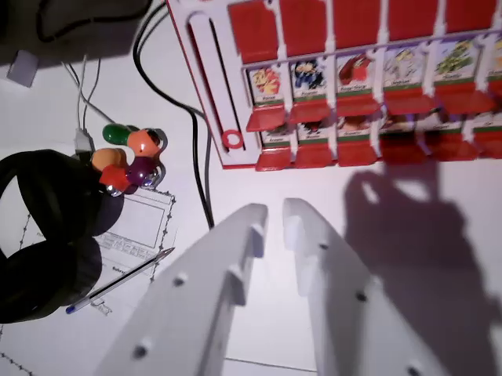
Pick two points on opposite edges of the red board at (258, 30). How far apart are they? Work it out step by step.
True size: about 2.8 cm
Edges: (234, 35), (275, 27)
Apparent size = sqrt((275 - 234)^2 + (35 - 27)^2) = 42 px
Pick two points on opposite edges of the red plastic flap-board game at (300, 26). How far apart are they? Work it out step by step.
True size: about 2.6 cm
Edges: (283, 28), (325, 25)
Apparent size = sqrt((325 - 283)^2 + (28 - 25)^2) = 42 px
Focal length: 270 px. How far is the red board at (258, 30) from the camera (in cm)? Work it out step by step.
Depth = focal length * true size / apparent size = 270 * 2.8 / 42 = 18.0 cm
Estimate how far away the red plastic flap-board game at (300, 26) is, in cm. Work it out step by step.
Depth = focal length * true size / apparent size = 270 * 2.6 / 42 = 16.7 cm
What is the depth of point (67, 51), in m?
0.34
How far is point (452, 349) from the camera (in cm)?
20.1
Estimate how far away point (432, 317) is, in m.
0.21
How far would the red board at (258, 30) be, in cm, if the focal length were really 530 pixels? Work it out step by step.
Depth = focal length * true size / apparent size = 530 * 2.8 / 42 = 35.3 cm
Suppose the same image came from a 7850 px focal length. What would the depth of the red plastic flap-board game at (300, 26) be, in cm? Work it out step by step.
Depth = focal length * true size / apparent size = 7850 * 2.6 / 42 = 486.0 cm
